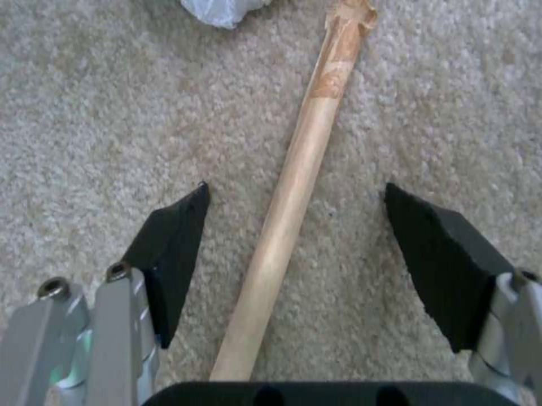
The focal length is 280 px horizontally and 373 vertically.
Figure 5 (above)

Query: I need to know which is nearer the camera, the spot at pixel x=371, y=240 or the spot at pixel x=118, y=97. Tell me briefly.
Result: The spot at pixel x=371, y=240, by the look of it.
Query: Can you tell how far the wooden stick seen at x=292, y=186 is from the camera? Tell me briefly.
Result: Roughly 11.4cm.
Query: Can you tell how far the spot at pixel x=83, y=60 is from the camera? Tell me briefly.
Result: 15.3cm or so.
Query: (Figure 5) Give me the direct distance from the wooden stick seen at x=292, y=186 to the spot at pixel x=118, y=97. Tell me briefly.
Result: 10.4cm or so.
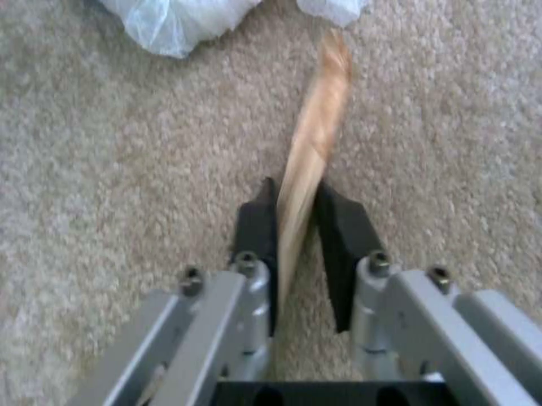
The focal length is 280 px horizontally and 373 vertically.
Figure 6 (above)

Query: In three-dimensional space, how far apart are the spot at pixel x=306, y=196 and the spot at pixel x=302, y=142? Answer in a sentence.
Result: I get 1.8cm.
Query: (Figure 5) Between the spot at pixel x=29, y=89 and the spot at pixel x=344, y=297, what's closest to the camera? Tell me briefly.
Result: Closer: the spot at pixel x=344, y=297
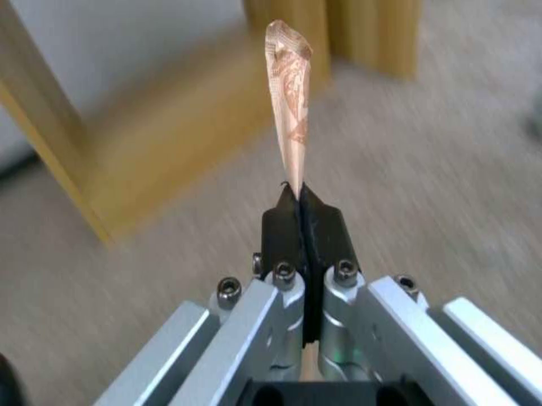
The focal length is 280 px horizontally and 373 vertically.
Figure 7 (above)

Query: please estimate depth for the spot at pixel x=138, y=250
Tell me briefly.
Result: About 49.5cm.
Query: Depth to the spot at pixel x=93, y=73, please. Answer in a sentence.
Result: It's roughly 82.3cm from the lens.
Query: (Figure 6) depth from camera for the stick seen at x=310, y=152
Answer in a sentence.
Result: The stick seen at x=310, y=152 sits about 11.5cm away.
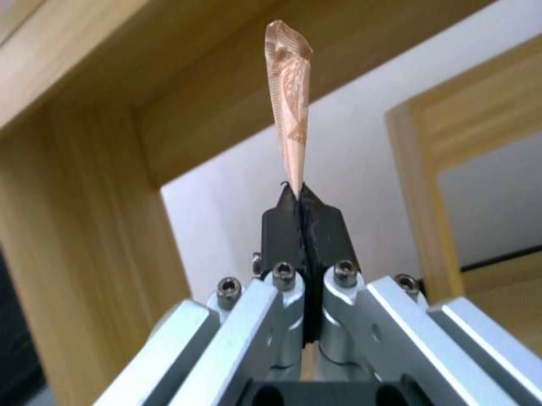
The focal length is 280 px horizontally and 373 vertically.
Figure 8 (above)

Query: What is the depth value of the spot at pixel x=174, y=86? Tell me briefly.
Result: Roughly 69.9cm.
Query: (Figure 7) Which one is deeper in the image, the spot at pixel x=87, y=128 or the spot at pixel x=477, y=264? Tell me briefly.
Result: The spot at pixel x=87, y=128.
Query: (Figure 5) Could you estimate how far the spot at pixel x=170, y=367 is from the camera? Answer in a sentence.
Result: The camera is 11.7cm from the spot at pixel x=170, y=367.
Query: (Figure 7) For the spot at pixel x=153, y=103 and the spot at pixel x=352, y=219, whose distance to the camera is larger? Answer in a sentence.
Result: The spot at pixel x=153, y=103 sits farther back.
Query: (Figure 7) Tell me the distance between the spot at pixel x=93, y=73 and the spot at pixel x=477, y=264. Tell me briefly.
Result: ~99.6cm
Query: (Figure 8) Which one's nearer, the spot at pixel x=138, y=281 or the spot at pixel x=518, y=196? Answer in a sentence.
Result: The spot at pixel x=138, y=281 is in front.
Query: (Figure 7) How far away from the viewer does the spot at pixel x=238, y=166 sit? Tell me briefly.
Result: 56.2cm, roughly.
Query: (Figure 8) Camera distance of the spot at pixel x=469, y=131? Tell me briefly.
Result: Roughly 36.4cm.
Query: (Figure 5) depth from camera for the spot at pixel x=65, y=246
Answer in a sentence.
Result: I'd say 13.2cm.
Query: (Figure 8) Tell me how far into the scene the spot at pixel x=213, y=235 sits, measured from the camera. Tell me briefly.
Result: About 109.8cm from the camera.
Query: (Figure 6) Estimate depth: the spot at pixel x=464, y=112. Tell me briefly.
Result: 13.8cm, roughly.
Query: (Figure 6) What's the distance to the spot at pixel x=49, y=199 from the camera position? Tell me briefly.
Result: 13.1cm from the camera.
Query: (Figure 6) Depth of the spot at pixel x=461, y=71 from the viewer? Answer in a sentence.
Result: The spot at pixel x=461, y=71 sits about 14.3cm away.
